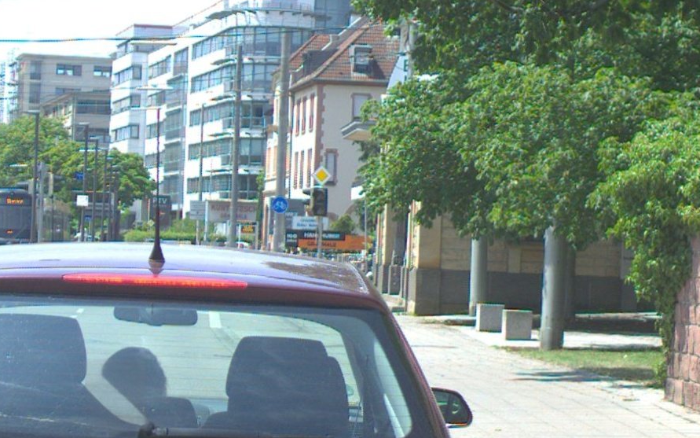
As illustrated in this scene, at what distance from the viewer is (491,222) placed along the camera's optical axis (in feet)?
171

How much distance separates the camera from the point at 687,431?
69.3ft

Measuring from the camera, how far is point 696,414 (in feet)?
74.6

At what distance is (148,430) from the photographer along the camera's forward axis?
7568mm

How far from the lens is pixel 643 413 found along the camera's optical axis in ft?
74.7

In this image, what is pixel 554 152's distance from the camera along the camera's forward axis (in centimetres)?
4130

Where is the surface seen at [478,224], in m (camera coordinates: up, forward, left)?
(-0.13, 60.07, -2.86)

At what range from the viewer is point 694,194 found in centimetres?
2314

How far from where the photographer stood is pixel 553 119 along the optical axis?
4245 centimetres

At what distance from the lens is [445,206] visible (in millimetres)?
60003
